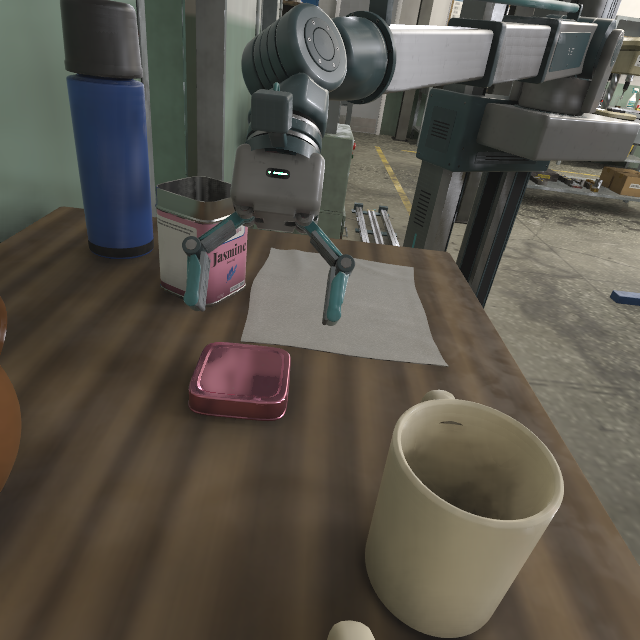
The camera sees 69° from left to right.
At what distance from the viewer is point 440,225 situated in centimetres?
125.6

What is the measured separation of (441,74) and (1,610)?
62.7 centimetres

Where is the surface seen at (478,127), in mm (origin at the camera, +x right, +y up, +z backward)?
(375, 455, -1104)

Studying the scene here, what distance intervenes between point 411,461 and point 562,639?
117 mm

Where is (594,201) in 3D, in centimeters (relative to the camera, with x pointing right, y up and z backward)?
(300.2, 129.6, -511.0)

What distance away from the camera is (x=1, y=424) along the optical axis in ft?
0.762

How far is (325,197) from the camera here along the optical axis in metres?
2.481

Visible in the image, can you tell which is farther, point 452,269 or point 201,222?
point 452,269

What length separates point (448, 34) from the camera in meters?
0.538

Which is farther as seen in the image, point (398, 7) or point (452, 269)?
point (398, 7)

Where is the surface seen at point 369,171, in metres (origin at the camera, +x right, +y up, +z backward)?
(0.532, 1.597, -5.027)

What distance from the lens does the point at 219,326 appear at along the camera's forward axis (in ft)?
1.531

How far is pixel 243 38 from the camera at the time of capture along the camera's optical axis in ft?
7.379

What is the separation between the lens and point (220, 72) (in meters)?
1.859

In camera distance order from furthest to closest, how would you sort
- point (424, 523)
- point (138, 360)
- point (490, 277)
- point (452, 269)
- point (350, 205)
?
point (350, 205)
point (490, 277)
point (452, 269)
point (138, 360)
point (424, 523)

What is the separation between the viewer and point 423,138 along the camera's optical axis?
1.203 m

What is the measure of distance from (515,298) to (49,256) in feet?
8.380

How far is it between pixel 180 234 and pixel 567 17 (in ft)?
3.163

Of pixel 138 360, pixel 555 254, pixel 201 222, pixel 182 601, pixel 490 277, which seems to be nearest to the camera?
pixel 182 601

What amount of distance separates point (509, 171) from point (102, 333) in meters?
1.140

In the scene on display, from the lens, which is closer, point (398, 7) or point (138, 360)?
point (138, 360)

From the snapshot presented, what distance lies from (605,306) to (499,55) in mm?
2528

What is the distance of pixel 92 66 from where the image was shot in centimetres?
46.0
